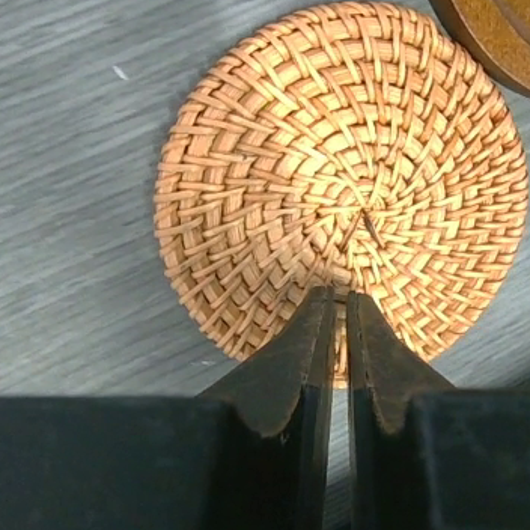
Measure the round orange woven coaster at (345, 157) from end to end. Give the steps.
Physical size ≈ 9.6 cm
Edges: (157, 180), (527, 180)
Size in the image = 527 − 157 = 370 px
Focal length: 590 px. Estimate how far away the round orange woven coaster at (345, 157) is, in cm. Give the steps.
Depth = focal length × physical size / size in the image = 590 × 9.6 / 370 = 15.3 cm
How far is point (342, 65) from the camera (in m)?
0.14
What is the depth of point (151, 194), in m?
0.14
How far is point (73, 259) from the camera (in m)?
0.14
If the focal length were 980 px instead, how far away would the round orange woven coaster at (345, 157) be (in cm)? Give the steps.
Depth = focal length × physical size / size in the image = 980 × 9.6 / 370 = 25.4 cm
